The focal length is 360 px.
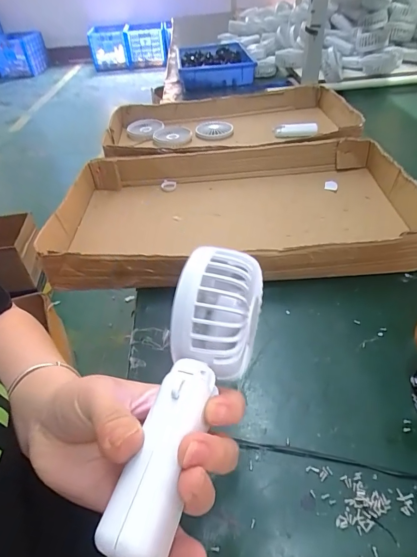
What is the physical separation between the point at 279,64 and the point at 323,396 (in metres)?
1.053

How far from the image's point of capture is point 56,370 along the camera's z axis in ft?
0.923

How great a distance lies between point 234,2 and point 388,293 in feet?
6.011

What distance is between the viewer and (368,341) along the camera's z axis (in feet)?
1.278

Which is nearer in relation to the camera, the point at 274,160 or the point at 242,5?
the point at 274,160

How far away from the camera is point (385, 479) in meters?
0.290

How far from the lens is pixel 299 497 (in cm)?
28.6

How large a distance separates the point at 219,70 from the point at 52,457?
43.08 inches

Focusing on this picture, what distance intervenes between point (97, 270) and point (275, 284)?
0.227m

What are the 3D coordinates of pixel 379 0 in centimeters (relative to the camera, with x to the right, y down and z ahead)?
(51.3, -83.5, 108.2)

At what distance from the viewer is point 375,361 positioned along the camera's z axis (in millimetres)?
373

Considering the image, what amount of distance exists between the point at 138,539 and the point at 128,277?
1.106 ft

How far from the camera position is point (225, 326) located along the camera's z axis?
10.03 inches

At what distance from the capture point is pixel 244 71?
1034mm

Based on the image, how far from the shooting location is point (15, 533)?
0.736 ft

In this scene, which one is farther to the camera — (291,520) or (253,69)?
(253,69)

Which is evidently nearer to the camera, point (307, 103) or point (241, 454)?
point (241, 454)

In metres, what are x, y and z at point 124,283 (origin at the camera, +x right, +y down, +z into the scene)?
(-0.108, 0.007, 0.461)

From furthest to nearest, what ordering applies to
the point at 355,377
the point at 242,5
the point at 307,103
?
1. the point at 242,5
2. the point at 307,103
3. the point at 355,377

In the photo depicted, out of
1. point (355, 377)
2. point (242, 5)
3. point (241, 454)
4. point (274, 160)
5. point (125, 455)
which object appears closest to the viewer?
point (125, 455)

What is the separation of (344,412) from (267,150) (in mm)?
470

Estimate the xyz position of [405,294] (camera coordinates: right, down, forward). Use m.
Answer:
(0.237, 0.019, 0.434)

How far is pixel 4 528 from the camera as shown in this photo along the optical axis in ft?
0.711
